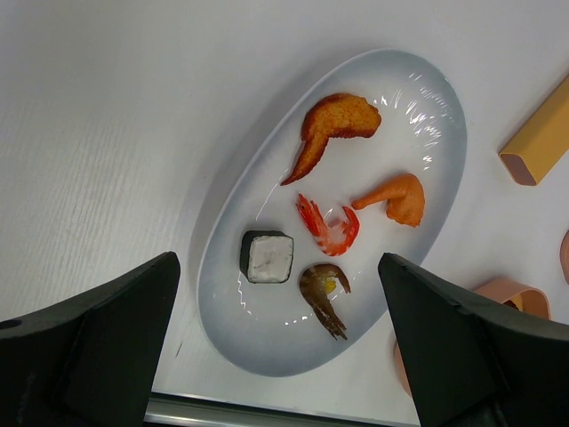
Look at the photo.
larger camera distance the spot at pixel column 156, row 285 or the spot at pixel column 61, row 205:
the spot at pixel column 61, row 205
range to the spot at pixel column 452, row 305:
3in
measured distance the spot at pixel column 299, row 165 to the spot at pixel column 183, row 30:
5in
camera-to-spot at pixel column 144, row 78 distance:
10in
